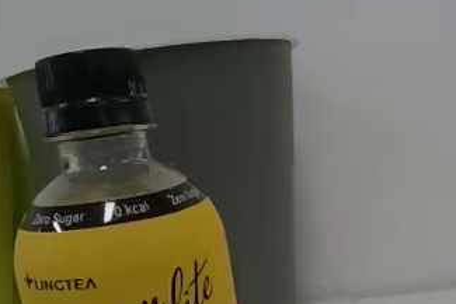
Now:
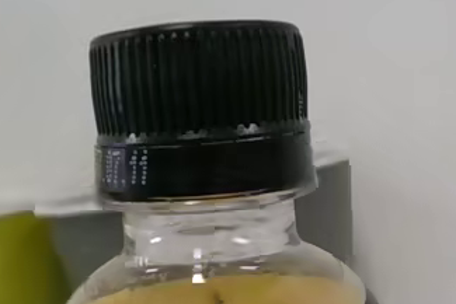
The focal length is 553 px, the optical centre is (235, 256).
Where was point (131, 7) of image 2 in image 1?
out of view
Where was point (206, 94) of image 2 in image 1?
moved
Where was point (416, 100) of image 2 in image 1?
[345, 12]
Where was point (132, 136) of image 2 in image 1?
moved
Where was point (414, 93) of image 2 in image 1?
[344, 5]
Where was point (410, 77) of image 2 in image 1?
out of view
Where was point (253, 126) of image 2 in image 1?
moved
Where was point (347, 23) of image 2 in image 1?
out of view
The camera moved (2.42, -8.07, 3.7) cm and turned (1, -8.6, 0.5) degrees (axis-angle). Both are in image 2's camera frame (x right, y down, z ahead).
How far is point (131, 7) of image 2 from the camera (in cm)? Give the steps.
In image 1: out of view, so can't triangulate
Depth by eye ≈ 41.5 cm
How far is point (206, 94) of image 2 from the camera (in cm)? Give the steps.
In image 1: it moved, so can't triangulate
Depth by eye ≈ 7.7 cm
